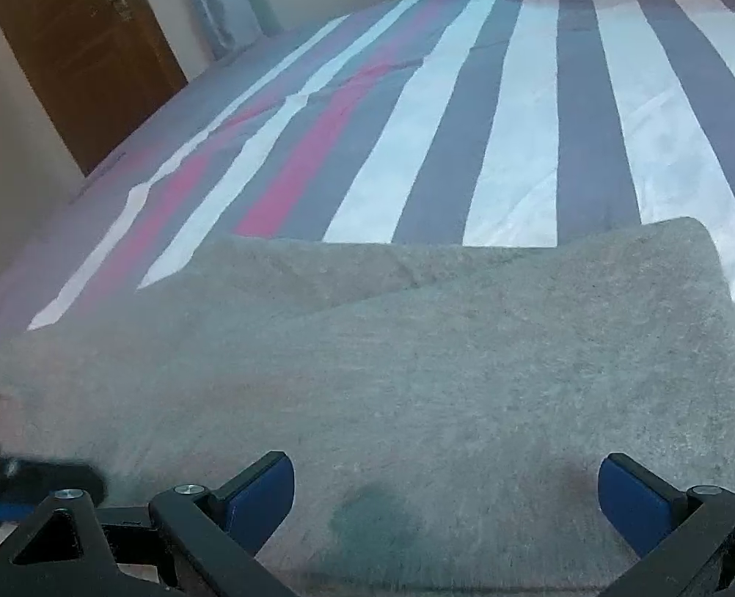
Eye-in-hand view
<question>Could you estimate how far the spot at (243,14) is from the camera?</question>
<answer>The camera is 62.1 in from the spot at (243,14).</answer>
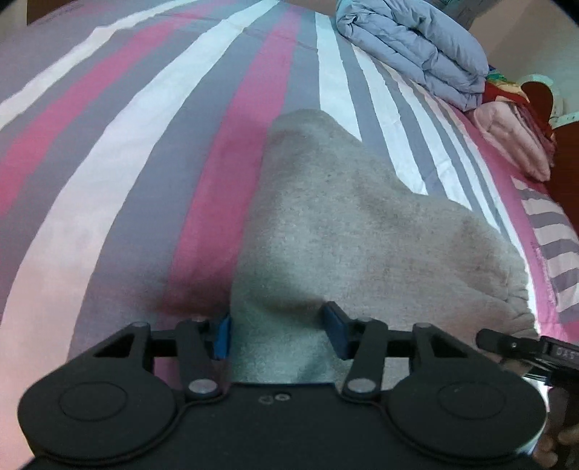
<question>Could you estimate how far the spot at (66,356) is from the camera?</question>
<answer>The camera is 3.6 in from the spot at (66,356).</answer>
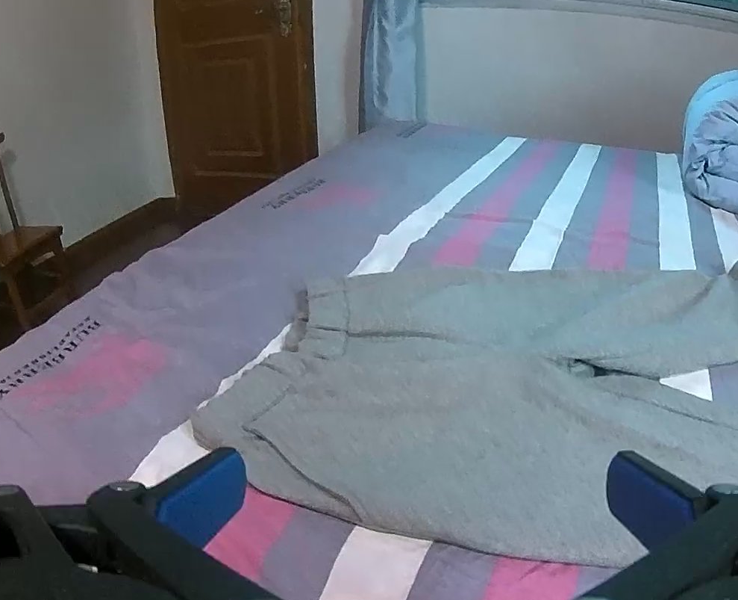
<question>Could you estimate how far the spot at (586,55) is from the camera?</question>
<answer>The camera is 63.4 in from the spot at (586,55).</answer>
